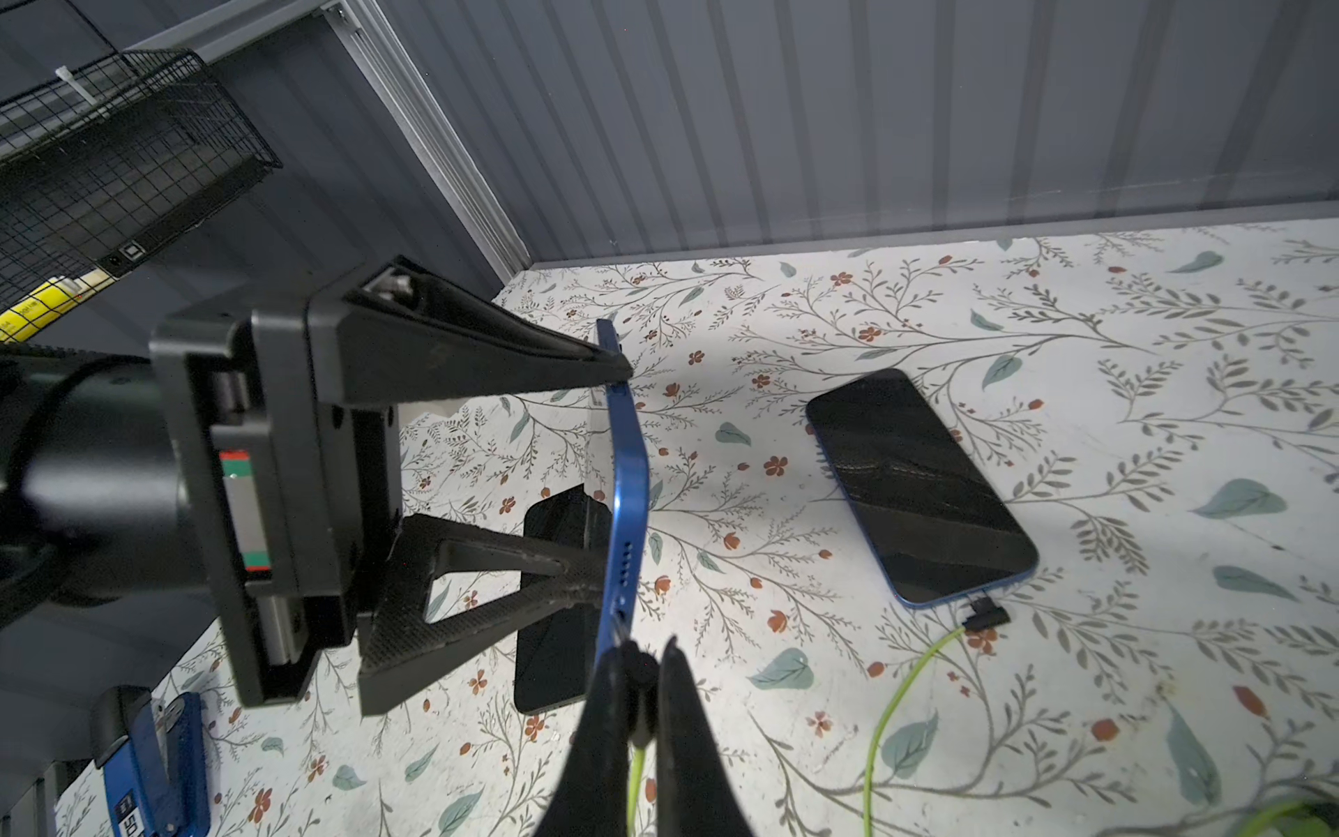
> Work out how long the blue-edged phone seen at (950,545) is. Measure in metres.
0.146 metres.
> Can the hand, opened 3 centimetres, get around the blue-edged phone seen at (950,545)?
No.
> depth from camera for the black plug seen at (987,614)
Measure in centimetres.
22.7 centimetres.
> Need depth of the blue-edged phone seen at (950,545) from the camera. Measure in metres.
0.252 metres.
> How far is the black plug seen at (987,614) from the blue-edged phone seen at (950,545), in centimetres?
3.5 centimetres.
